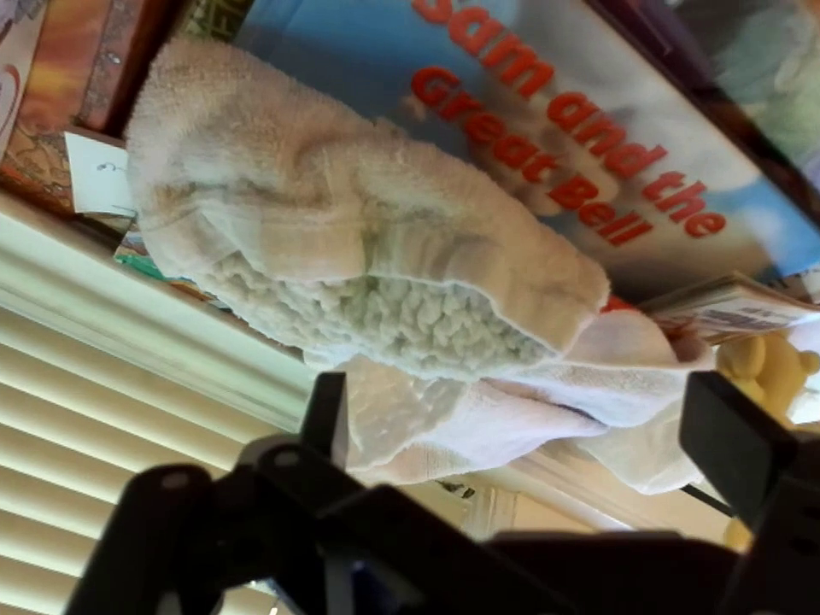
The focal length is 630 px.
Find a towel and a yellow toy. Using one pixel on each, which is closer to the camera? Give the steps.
Towel: pixel (360, 244), depth ≈ 19.3 cm
Yellow toy: pixel (767, 368), depth ≈ 34.0 cm
Compare the depths: 19.3 < 34.0
Answer: towel
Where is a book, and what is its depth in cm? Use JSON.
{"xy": [512, 79], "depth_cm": 18.5}
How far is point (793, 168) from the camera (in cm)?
20.3
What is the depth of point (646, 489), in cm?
44.4
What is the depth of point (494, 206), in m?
0.192
